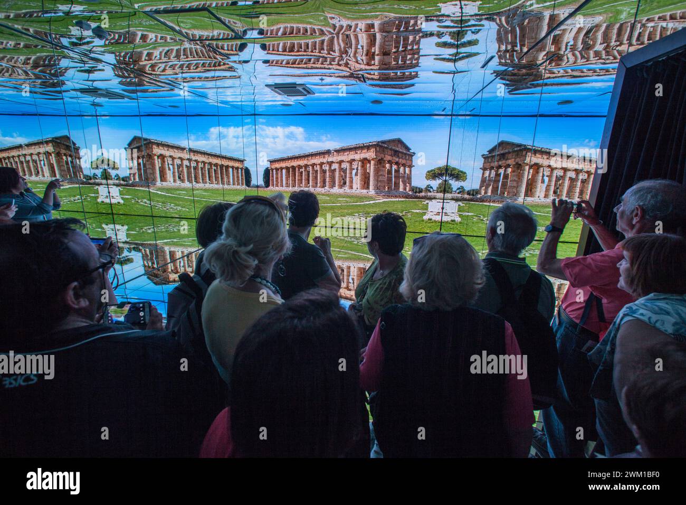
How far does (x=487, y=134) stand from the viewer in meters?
4.24

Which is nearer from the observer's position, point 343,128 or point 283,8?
point 283,8

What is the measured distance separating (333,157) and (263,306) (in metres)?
4.98

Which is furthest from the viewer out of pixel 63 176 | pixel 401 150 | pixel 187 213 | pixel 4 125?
pixel 187 213

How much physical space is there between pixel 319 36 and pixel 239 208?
7.16 ft

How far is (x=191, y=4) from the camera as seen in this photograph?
2.07 metres

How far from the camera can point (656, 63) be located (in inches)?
56.7

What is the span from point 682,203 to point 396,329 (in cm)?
120

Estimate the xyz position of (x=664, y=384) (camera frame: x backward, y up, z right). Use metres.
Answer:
(-0.68, -0.30, 0.73)

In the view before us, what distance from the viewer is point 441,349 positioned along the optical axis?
797mm

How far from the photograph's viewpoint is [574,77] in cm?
325

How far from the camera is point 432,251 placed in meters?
0.90

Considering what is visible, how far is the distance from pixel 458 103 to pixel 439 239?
3893 millimetres

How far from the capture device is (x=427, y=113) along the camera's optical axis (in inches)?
187

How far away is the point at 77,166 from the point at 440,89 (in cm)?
639

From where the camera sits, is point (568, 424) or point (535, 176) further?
point (535, 176)

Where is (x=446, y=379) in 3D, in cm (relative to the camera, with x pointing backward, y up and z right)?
(-80, -34, 28)

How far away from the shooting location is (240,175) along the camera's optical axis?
265 inches

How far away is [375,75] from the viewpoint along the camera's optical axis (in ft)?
10.9

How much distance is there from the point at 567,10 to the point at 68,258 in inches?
115

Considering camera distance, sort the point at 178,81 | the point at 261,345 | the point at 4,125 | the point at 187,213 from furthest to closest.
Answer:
the point at 187,213 > the point at 4,125 > the point at 178,81 > the point at 261,345

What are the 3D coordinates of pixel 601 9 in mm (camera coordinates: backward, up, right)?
(-1938, 1574, 1676)

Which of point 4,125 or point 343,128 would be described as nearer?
point 343,128
